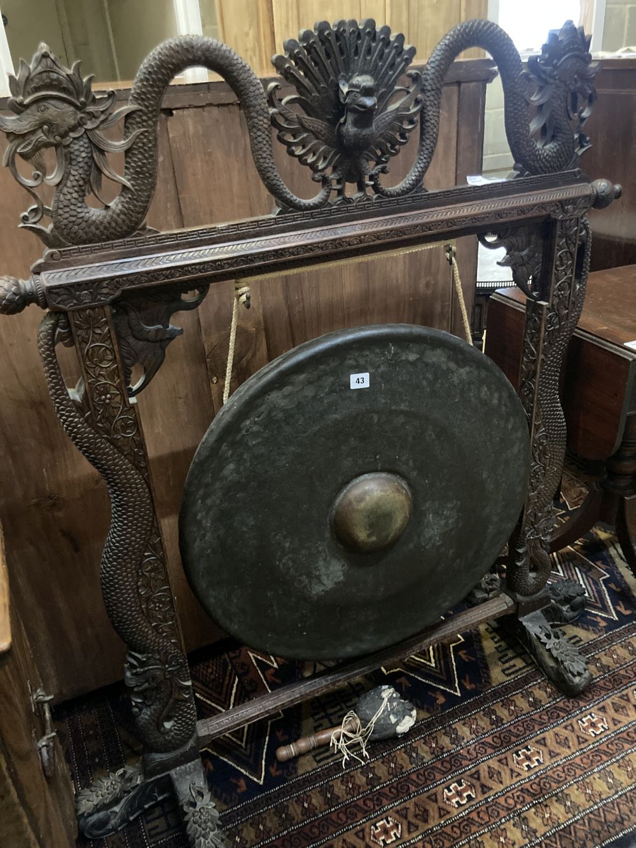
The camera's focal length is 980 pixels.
width check, the bronze gong vs 2 metres: is it wider Answer: nope
Report the longest visible dimension of the carved serpent body located at x=123, y=567. Tell me briefly. Answer: Looks like 0.85 metres.
Need depth of the wooden mallet from the camera. Tell me briefly. Answer: Roughly 2.21 metres.
how wide the carved foot located at x=118, y=801 is? Tell me briefly. Answer: Around 0.11 metres across.
What's the actual width across the wooden mallet? Tell me briefly. Answer: I'd say 0.10 metres.
Judging by the image, how wide do you think the carved phoenix figure is? Tell me briefly. Answer: It's about 0.29 metres across.
